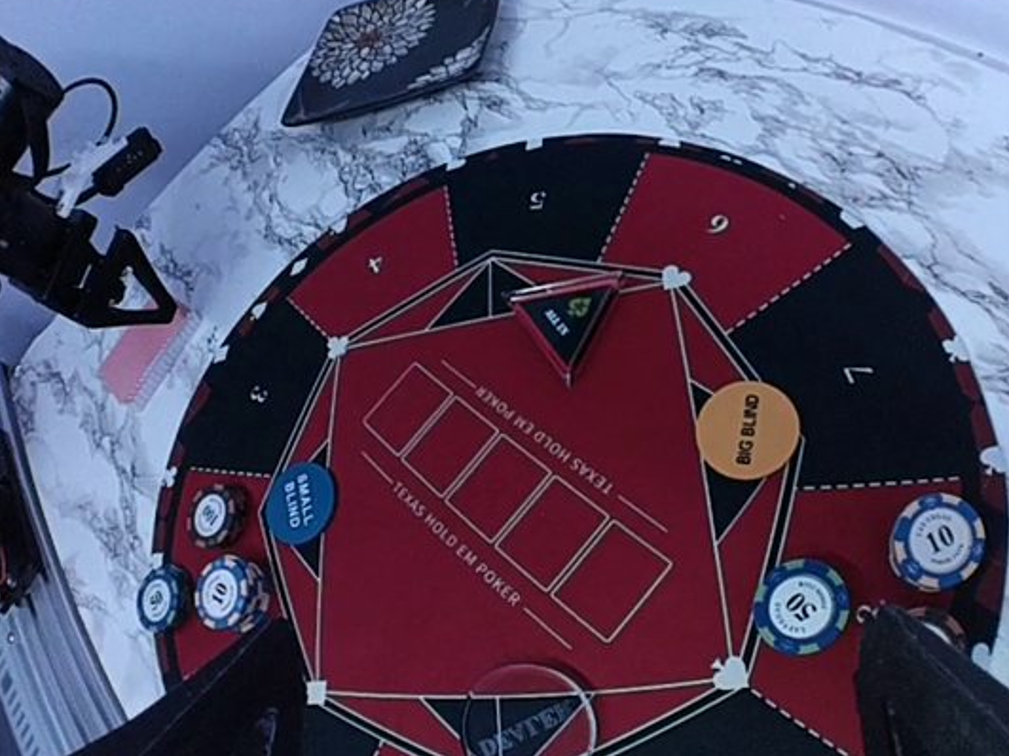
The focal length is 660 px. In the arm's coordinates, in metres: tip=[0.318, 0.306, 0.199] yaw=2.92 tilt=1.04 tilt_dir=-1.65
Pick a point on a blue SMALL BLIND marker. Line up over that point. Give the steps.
Blue SMALL BLIND marker: pixel (302, 497)
Where the gripper would land: (687, 684)
Gap right in the image ≈ -0.203 m
Gap up in the image ≈ 0.098 m
Image right, in the arm's axes = (cos(yaw), sin(yaw)) = (cos(2.92), sin(2.92)) = (-0.976, 0.220)
Image up, in the arm's axes = (-sin(yaw), cos(yaw)) = (-0.220, -0.976)
Move = gap right × image right + gap up × image up = -0.203 × (-0.976, 0.220) + 0.098 × (-0.220, -0.976) = (0.177, -0.140) m
Goal = tip + move = (0.318, 0.306) + (0.177, -0.140) = (0.495, 0.166) m
Distance to move = √(0.177² + (-0.140)²) = 0.226 m
Already lined up (within 0.02 m)? 0.226 ≥ 0.02, so no
